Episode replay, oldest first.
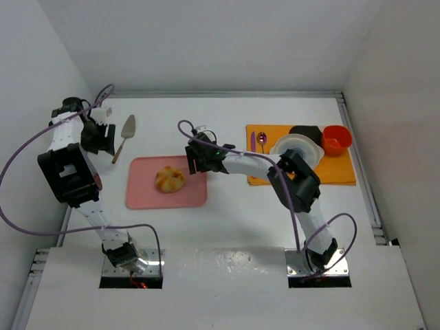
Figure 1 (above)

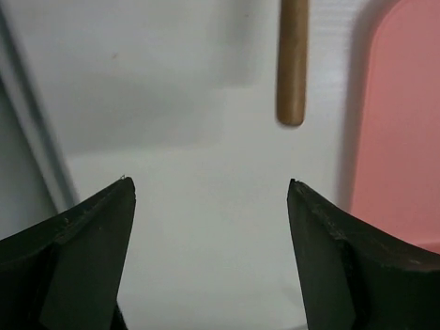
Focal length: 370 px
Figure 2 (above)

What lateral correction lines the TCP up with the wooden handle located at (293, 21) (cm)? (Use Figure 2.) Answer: 3.6cm right
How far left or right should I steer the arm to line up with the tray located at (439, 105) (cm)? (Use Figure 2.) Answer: 14.4cm right
